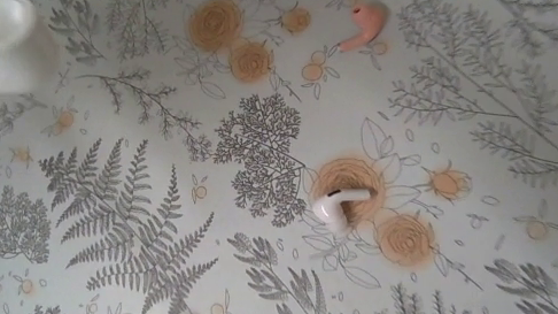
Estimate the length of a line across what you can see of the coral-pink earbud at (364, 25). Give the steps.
Actual size ~ 2.5 cm
Endpoints: (356, 47), (372, 5)
Apparent size = sqrt((372 - 356)**2 + (47 - 5)**2) = 45 px
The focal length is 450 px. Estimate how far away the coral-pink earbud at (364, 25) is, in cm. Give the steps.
Distance = focal length * actual size / apparent size = 450 * 2.5 / 45 = 25.0 cm
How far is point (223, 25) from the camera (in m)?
0.306
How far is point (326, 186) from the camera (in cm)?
26.3
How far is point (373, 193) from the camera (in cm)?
25.4
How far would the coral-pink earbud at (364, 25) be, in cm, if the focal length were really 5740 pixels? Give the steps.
Distance = focal length * actual size / apparent size = 5740 * 2.5 / 45 = 318.9 cm
